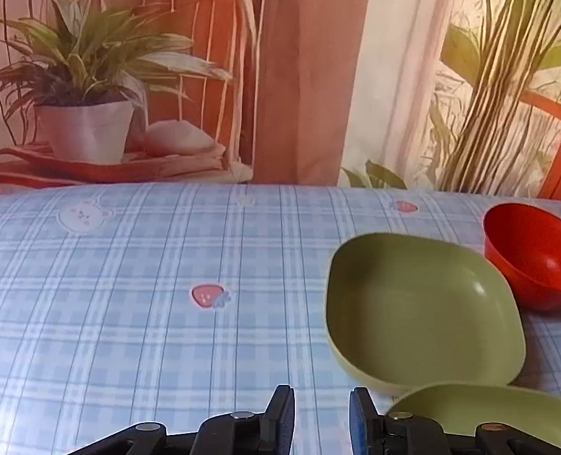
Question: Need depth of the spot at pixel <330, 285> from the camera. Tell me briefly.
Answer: Somewhere near 28.9 cm.

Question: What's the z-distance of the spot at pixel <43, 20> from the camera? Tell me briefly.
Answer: 38.7 cm.

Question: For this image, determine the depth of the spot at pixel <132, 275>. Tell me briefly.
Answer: 31.7 cm, roughly.

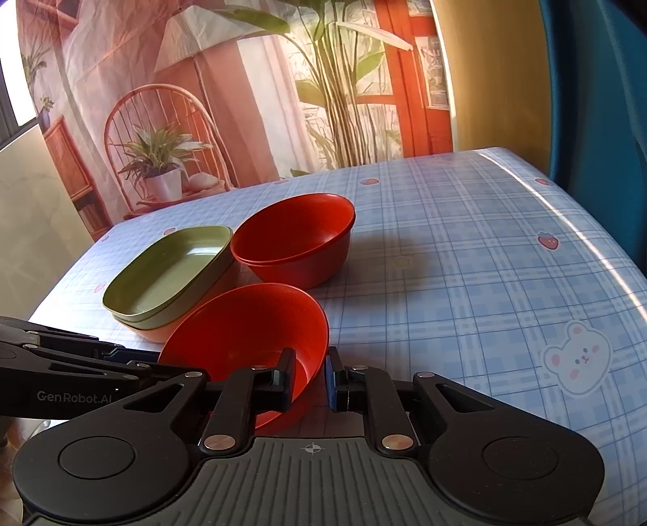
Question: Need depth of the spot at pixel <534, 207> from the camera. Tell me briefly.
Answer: Somewhere near 28.3 cm.

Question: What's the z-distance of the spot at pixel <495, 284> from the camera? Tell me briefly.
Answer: 21.8 cm.

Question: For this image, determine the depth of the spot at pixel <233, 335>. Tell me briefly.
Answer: 21.1 cm, roughly.

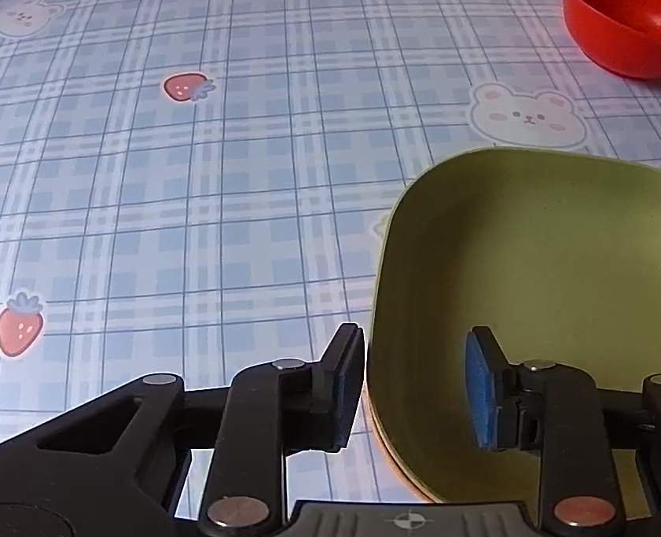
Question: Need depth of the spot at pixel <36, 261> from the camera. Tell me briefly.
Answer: Somewhere near 23.8 cm.

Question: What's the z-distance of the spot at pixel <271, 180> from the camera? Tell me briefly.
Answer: 25.8 cm.

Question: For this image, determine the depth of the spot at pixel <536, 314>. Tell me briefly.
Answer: 17.0 cm, roughly.

